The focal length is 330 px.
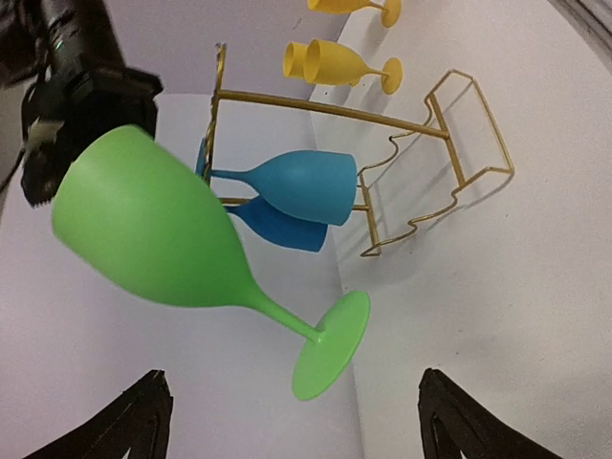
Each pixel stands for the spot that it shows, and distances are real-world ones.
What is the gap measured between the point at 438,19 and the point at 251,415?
0.847 metres

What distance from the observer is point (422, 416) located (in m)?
0.088

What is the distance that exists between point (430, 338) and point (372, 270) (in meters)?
0.212

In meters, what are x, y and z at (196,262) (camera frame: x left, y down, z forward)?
(0.047, 0.018, 0.146)

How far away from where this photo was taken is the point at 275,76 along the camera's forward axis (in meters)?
0.948

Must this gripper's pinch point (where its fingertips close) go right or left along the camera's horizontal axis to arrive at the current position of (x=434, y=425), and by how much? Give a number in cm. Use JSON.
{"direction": "right", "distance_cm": 4.2}

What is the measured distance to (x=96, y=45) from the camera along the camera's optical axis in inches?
6.61

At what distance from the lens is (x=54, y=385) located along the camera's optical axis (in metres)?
0.521

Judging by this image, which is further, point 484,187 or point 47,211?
point 47,211

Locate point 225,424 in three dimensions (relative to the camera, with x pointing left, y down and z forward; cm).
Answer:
(15.5, 43.2, 60.1)

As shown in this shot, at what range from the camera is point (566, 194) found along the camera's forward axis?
10.20 inches

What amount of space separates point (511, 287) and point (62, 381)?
0.848 metres

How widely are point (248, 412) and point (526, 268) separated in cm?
60.8

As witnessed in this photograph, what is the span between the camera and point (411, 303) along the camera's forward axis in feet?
1.705

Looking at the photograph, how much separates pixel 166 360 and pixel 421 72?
0.755 m

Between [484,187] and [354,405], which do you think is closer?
[484,187]

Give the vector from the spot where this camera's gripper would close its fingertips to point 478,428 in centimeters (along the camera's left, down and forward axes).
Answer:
(-4.3, -0.5, -3.6)

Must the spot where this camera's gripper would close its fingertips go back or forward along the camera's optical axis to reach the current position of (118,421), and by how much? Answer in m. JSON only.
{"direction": "back", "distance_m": 0.032}

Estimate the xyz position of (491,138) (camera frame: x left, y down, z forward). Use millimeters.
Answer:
(-251, -110, 359)

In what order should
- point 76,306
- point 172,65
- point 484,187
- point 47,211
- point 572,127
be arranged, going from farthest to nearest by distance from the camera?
point 172,65 → point 47,211 → point 76,306 → point 484,187 → point 572,127

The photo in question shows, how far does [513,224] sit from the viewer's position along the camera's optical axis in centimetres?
33.0

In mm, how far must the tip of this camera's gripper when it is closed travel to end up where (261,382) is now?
650

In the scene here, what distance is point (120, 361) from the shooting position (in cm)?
59.6

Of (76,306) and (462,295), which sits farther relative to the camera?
(76,306)

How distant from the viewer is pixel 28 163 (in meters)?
0.190

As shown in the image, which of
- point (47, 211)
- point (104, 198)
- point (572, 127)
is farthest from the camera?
point (47, 211)

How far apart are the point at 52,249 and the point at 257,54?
77.4 cm
